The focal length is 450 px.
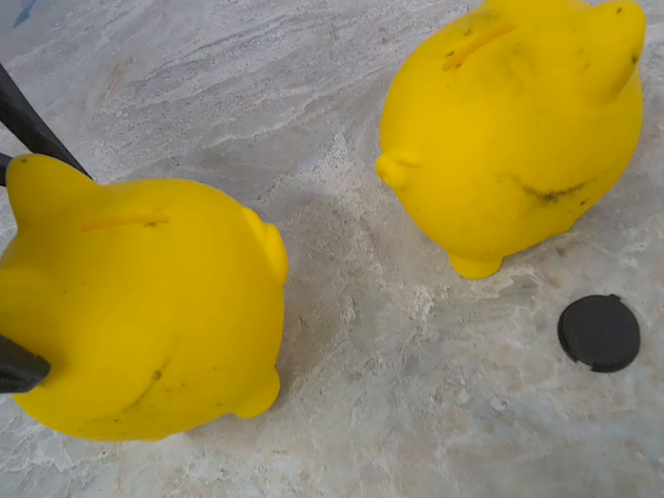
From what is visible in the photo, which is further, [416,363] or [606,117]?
[416,363]

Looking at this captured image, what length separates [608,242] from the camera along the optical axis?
0.740ft

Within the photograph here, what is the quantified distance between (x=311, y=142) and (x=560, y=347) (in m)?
0.203

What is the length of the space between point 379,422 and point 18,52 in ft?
1.708

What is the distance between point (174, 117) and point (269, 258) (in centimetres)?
23.2

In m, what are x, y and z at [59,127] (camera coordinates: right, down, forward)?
(-0.231, -0.096, 0.414)

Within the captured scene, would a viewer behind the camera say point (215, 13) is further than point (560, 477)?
Yes

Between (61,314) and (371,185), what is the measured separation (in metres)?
0.185

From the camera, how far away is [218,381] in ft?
0.583

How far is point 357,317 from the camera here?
0.809ft

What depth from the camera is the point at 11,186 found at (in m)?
0.174

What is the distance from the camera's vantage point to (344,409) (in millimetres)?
224

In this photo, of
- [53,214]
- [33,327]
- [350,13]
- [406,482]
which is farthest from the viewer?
[350,13]

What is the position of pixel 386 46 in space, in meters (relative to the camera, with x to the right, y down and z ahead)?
(0.043, -0.144, 0.350)

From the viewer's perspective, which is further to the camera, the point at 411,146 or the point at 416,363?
the point at 416,363

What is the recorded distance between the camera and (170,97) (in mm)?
392

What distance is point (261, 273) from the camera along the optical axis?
18.6cm

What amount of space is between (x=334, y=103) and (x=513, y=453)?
0.245 meters

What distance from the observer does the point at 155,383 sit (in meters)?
0.164

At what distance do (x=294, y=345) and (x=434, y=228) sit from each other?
100mm

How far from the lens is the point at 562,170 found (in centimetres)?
17.2

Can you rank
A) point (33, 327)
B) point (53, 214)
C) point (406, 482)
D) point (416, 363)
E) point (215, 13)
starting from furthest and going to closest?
1. point (215, 13)
2. point (416, 363)
3. point (406, 482)
4. point (53, 214)
5. point (33, 327)

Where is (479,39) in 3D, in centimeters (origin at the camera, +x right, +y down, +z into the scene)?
(5.9, -7.7, 17.9)
